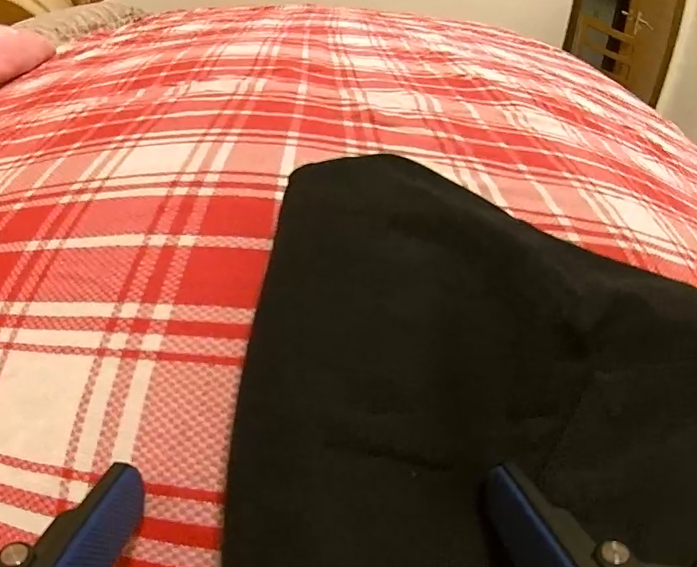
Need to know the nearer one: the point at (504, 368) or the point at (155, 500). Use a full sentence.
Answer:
Between the point at (504, 368) and the point at (155, 500), the one that comes first in depth is the point at (155, 500).
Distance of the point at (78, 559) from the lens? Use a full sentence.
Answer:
Along the camera's viewing axis, the point at (78, 559) is 5.7 centimeters out.
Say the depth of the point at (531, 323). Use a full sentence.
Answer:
Measured from the camera, the point at (531, 323) is 13.5 centimeters away.
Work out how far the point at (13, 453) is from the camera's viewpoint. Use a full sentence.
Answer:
The estimated depth of the point at (13, 453) from the camera is 9.9 centimeters.
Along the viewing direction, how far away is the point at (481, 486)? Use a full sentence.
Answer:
The z-distance from the camera to the point at (481, 486) is 10.3 centimeters.
